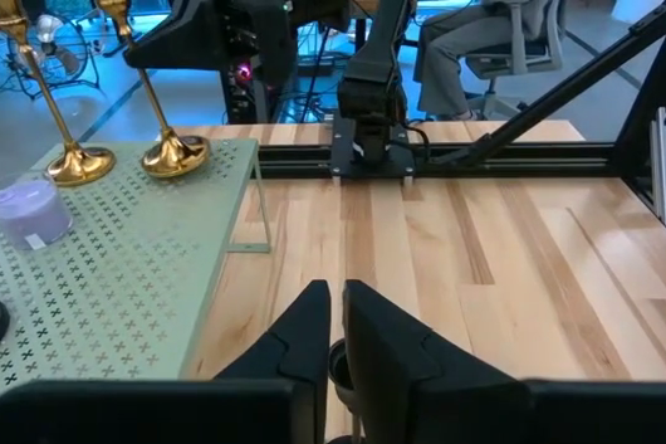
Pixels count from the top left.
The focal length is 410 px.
The remaining forward travel before the fingers are even with the purple candle holder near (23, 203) is 20.2 centimeters.
The side of the gripper that the purple candle holder is on is the left.
